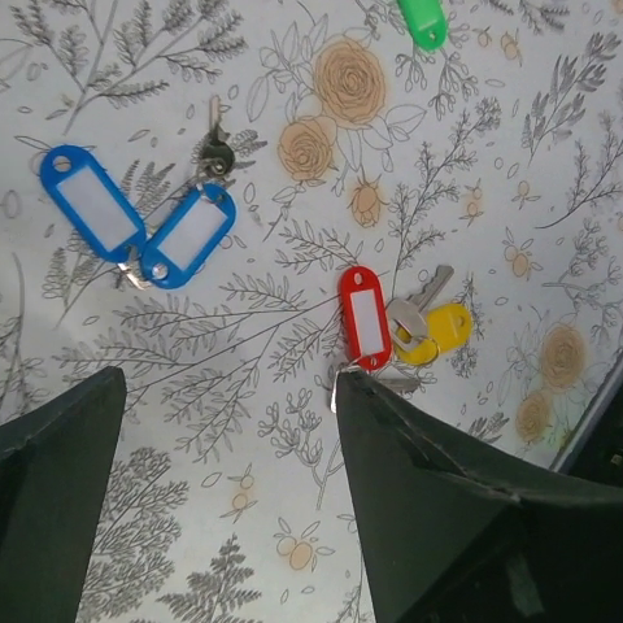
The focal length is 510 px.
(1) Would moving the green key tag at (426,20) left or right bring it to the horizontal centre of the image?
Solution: left
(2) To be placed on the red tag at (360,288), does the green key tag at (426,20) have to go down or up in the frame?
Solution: down
